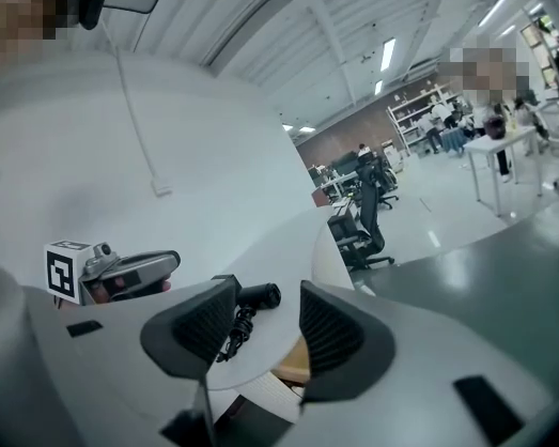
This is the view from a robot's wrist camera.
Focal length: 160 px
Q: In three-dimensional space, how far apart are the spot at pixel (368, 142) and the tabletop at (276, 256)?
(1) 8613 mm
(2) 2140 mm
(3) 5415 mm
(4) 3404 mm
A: (3) 5415 mm
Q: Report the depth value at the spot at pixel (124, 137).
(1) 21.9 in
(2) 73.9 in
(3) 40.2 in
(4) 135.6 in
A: (1) 21.9 in
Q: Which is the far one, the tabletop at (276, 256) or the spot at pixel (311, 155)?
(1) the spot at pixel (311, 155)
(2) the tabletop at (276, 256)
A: (1) the spot at pixel (311, 155)
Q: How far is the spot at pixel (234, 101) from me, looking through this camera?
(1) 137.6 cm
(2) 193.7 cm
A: (1) 137.6 cm
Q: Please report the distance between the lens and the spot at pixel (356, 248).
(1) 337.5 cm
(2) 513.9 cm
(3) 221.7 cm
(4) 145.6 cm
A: (4) 145.6 cm
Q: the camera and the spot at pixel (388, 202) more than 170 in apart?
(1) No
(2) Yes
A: (1) No
